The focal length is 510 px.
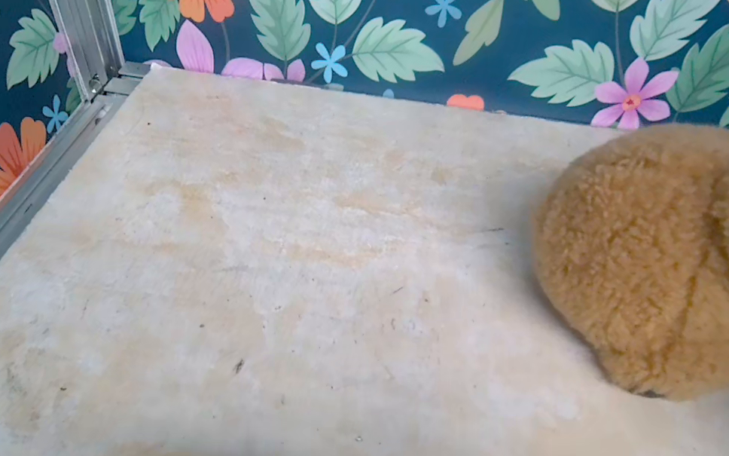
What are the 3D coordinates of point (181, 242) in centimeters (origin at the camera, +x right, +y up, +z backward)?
(-11.9, -1.0, -31.6)

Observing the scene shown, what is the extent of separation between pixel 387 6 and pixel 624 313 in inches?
12.24

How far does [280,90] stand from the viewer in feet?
1.520

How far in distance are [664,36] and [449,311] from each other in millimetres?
298

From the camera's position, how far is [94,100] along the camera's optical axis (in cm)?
45.3

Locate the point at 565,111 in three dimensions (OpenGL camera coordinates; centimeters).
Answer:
(17.2, 9.0, -48.4)

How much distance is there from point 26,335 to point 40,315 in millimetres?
14

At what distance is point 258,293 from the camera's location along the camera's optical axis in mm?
290

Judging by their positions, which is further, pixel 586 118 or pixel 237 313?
pixel 586 118

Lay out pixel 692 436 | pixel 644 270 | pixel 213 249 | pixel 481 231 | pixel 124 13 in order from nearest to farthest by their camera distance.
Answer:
pixel 644 270
pixel 692 436
pixel 213 249
pixel 481 231
pixel 124 13

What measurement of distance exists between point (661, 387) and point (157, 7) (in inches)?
18.60

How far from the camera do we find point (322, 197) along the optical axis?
359 millimetres

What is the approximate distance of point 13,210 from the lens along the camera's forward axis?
1.159ft

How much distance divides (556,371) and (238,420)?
16.8cm

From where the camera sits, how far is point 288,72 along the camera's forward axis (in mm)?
491

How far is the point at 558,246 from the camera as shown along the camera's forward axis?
257 mm

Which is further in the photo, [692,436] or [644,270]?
[692,436]

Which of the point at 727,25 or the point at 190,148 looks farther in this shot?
the point at 727,25

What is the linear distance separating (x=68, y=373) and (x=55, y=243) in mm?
105

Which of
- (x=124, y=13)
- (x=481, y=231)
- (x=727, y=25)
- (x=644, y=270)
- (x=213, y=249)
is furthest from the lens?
(x=124, y=13)

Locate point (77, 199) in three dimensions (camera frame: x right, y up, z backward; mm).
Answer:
(-204, 18, -345)

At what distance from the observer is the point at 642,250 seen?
22.7 centimetres

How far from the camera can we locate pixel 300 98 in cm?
45.6
